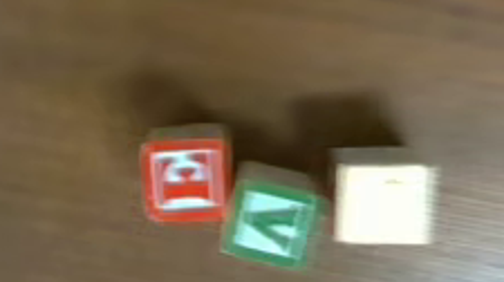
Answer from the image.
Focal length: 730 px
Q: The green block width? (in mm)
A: 31
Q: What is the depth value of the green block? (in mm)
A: 262
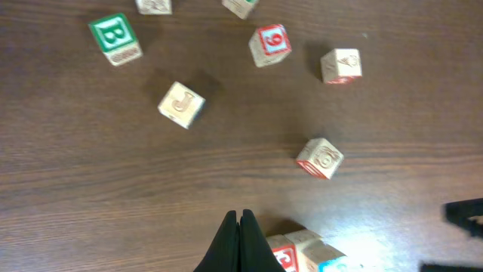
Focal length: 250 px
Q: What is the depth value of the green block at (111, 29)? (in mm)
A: 214
